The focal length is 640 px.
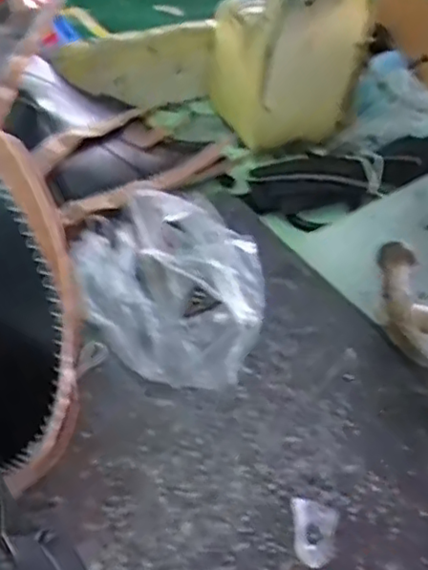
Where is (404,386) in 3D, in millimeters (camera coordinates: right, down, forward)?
(129, 68, 436)

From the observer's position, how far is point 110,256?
434mm

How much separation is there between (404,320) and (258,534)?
187mm

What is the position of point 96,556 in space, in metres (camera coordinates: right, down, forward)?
(-0.062, 0.141, 0.338)

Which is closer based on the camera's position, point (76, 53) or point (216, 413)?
point (216, 413)

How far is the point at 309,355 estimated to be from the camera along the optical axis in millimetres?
440

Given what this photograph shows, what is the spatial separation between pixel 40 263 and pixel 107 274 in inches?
5.34

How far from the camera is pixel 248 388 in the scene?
42.1 cm

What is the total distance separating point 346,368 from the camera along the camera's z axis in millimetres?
439

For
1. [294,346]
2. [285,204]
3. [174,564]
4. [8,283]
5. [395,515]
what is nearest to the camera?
[8,283]

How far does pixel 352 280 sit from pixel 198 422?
0.188 meters

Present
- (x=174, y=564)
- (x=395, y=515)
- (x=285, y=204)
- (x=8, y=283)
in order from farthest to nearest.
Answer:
1. (x=285, y=204)
2. (x=395, y=515)
3. (x=174, y=564)
4. (x=8, y=283)

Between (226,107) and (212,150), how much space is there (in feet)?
0.280

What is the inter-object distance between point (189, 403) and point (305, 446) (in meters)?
0.076

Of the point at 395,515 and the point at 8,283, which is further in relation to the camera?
the point at 395,515

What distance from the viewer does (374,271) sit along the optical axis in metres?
0.505

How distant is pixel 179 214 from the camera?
0.435m

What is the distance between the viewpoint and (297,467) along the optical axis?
0.389m

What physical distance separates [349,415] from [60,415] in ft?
0.671

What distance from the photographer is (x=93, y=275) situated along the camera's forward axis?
428 millimetres

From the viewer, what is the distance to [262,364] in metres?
0.436

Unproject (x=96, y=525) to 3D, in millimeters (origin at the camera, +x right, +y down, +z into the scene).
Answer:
(-63, 130, 350)

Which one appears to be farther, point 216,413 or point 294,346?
point 294,346
